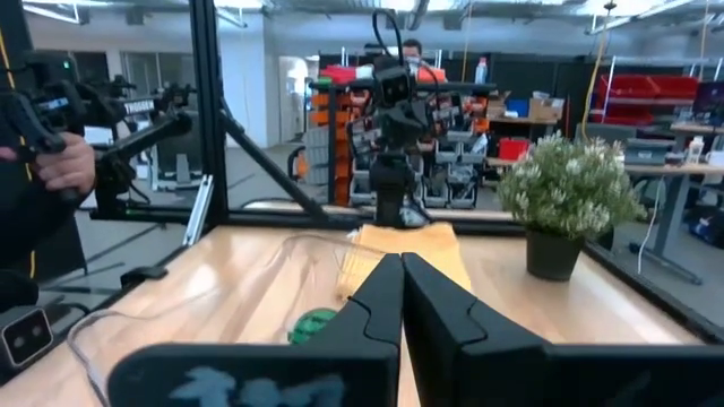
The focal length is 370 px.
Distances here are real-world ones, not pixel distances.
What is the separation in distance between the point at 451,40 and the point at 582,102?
1.603 meters

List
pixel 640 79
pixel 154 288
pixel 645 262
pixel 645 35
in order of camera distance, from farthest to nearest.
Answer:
pixel 645 35 > pixel 640 79 > pixel 645 262 > pixel 154 288

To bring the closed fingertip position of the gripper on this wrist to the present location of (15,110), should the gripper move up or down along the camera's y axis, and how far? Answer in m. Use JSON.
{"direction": "up", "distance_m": 0.137}

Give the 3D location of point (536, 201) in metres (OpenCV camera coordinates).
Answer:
(0.241, -0.005, 0.508)

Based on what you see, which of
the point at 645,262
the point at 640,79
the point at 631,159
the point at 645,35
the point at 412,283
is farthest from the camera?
the point at 645,35

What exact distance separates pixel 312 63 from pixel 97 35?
2379mm

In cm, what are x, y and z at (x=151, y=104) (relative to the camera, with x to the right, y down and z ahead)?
(-47.6, -22.5, 81.4)

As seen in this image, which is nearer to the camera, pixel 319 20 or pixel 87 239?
pixel 87 239

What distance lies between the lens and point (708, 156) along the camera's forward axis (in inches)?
91.36

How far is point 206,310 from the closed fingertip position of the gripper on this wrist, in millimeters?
421

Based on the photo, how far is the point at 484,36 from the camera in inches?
164.73

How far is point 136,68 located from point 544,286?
491.2 centimetres

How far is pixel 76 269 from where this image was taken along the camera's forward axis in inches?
87.52

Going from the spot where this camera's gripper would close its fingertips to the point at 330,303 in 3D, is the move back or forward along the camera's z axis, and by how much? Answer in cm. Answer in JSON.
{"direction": "forward", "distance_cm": 37.3}

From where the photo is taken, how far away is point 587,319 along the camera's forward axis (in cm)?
45.8

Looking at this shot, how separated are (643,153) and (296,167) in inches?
111.20

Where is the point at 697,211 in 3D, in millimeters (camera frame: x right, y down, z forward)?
(2903, 60, 3158)

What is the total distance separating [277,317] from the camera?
44.8cm

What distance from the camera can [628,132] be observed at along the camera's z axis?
260.0 cm

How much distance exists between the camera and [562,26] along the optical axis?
4.059 metres

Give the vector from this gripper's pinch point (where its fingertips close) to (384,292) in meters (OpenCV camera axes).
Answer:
(-0.006, 0.000, -0.031)

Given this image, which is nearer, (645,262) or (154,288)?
(154,288)

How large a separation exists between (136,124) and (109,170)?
0.131 metres

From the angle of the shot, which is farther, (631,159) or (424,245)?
(631,159)

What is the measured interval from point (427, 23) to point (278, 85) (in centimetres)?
196.0

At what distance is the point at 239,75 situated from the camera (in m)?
4.615

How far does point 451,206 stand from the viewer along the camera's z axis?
2211 millimetres
